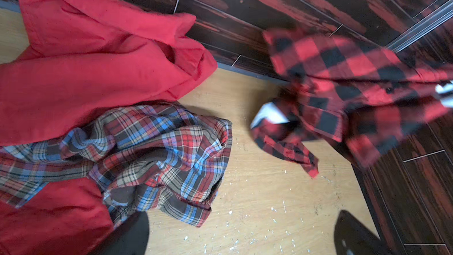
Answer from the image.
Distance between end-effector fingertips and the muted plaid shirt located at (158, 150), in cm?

24.1 cm.

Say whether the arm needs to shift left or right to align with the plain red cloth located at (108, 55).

The plain red cloth located at (108, 55)? left.

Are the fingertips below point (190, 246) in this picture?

No.

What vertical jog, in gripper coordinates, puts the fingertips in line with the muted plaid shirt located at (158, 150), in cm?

You'd move 10.1 cm down.

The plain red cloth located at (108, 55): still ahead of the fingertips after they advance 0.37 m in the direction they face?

No

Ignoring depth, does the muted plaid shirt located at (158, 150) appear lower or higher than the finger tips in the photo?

In the photo, the muted plaid shirt located at (158, 150) appears higher than the finger tips.

